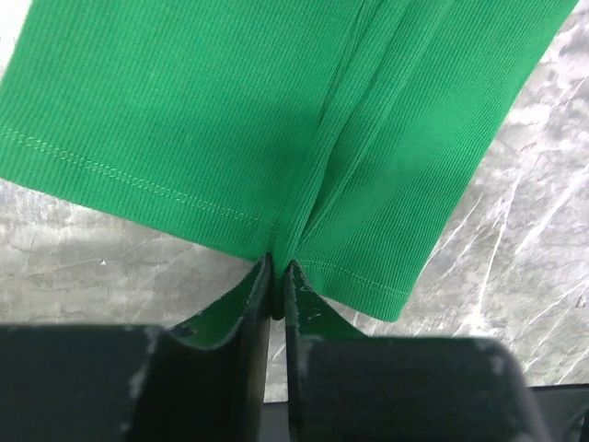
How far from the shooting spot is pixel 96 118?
0.415ft

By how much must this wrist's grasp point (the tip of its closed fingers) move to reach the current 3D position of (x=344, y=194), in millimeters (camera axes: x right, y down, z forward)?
(28, -30, 8)

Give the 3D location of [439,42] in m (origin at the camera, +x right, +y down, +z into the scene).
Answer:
(0.061, -0.075, 0.148)

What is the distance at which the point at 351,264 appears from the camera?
0.170 meters

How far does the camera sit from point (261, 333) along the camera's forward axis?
3.17 inches

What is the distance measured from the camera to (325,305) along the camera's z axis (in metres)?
0.095

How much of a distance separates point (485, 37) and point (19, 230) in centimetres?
20.7

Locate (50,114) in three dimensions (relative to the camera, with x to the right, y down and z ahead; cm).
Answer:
(-8.3, -3.7, 12.1)

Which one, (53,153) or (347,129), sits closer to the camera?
(53,153)

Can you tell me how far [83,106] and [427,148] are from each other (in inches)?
5.50

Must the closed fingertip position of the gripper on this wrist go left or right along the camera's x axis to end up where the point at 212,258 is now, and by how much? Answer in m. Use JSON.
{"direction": "left", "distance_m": 0.031}

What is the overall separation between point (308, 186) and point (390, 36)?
0.067 metres

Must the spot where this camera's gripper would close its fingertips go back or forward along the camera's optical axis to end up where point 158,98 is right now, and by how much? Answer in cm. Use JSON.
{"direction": "back", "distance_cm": 1.8}

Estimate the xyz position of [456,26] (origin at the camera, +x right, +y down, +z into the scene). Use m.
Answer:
(0.068, -0.082, 0.148)

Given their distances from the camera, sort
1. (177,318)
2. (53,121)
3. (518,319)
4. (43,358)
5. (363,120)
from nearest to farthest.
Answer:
(43,358) < (53,121) < (363,120) < (177,318) < (518,319)

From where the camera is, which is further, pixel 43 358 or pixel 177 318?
pixel 177 318

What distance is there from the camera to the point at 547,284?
0.231 metres

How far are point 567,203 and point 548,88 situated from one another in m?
0.072

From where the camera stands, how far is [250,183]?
150 mm

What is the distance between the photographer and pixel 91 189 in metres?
0.134

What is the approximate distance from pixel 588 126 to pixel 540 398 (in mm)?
205

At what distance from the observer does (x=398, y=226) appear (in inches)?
6.70

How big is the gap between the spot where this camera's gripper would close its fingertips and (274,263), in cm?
0.4

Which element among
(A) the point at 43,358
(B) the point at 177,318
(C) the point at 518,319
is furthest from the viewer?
(C) the point at 518,319

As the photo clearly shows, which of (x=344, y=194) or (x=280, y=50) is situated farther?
(x=344, y=194)

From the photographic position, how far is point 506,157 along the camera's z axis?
0.187 metres
